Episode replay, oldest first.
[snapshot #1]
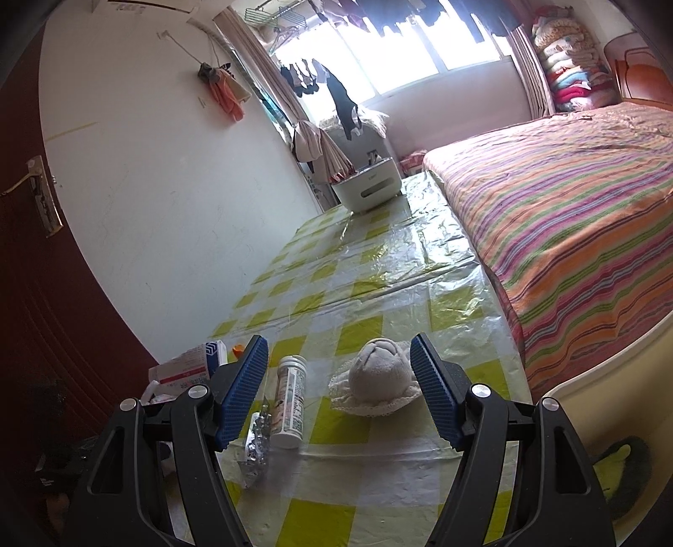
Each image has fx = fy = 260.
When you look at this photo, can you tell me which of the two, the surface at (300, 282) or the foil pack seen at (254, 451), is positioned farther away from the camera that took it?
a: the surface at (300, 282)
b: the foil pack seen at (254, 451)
a: the surface at (300, 282)
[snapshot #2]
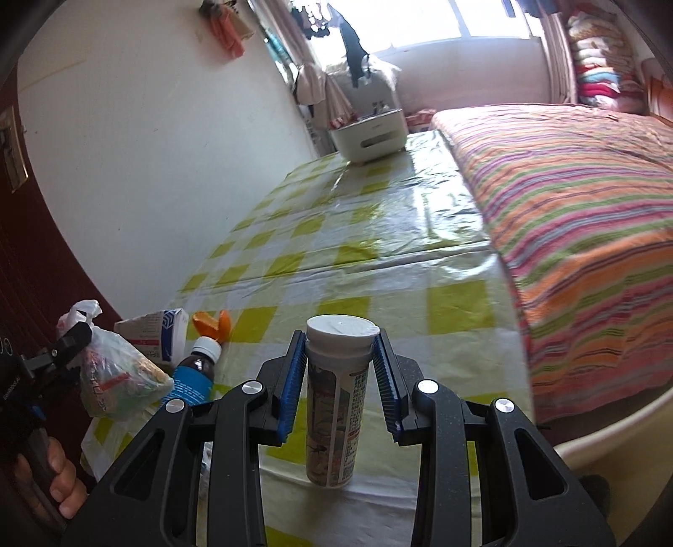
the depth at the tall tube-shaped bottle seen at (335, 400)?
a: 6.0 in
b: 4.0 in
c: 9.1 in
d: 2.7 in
b: 4.0 in
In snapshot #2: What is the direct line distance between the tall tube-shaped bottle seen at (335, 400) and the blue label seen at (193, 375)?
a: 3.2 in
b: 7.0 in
b: 7.0 in
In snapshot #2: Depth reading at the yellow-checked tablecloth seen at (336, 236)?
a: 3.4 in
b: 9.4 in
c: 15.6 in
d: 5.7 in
c: 15.6 in
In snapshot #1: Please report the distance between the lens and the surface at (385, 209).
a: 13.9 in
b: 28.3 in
b: 28.3 in
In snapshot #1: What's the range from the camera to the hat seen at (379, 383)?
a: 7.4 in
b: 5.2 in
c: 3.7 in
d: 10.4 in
a: 7.4 in
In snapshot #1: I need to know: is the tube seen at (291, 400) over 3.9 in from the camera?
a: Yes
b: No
a: Yes
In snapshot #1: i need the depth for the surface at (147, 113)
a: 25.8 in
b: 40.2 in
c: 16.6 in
a: 25.8 in
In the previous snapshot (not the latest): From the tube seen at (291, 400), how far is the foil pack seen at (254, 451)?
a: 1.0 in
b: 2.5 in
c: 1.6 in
b: 2.5 in
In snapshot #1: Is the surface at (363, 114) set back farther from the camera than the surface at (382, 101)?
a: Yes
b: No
b: No
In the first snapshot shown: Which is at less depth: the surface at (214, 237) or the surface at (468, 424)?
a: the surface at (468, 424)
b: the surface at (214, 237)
a: the surface at (468, 424)
